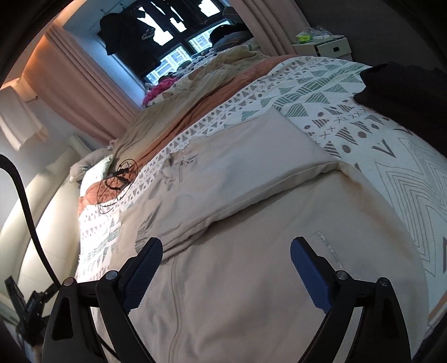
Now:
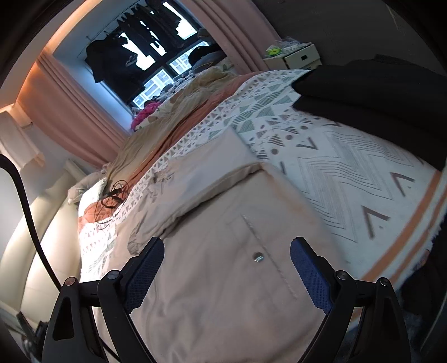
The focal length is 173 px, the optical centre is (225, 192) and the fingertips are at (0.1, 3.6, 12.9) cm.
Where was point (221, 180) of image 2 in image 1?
[284, 178]
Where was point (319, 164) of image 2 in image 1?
[401, 177]
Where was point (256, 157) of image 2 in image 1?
[327, 153]
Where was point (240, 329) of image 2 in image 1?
out of view
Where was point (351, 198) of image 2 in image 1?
[436, 227]
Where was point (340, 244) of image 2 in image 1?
[424, 279]
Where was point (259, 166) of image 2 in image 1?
[337, 166]
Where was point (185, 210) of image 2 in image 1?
[227, 213]
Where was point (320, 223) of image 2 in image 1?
[417, 256]
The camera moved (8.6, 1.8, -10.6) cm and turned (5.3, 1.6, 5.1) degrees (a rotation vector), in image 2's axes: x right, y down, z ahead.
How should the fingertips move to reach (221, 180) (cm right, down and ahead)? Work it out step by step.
In image 1: (284, 178)
Lens distortion: small
Corrected for the turn = (284, 178) rotated by (-5.3, -1.6, -5.1) degrees = (278, 189)
Parallax in x = 278 - 221 = 57 px
Pixels from centre = 278 - 225 = 53 px
Depth = (focal length · move right - pixels from centre · move ahead) / parallax = (173 · 8.6 - 53 · (-10.6)) / 57 = (1487.8 - (-561.8)) / 57 = 2049.6 / 57 = 36.0 cm
Right of the camera = (x - centre x) · depth / focal length = (221 - 225) · 36.0 / 173 = -0.8 cm
Down from the camera = (y - centre y) · depth / focal length = (180 - 192) · 36.0 / 173 = -2.5 cm
Offset = (right, down, depth) - fingertips = (-0.8, -2.5, 36.0) - (0.1, 3.6, 12.9) = (-0.9, -6.1, 23.1) cm
Between the fingers? no
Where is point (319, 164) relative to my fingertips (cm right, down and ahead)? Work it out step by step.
In image 1: (401, 177)
Lens distortion: too large to triangulate
Estimated depth ≈ 26.0 cm
Right of the camera ≈ 15.9 cm
Down from the camera ≈ -4.9 cm
Offset = (right, down, depth) - fingertips = (15.9, -4.9, 26.0) - (0.1, 3.6, 12.9) = (15.8, -8.5, 13.1) cm
Between the fingers? no
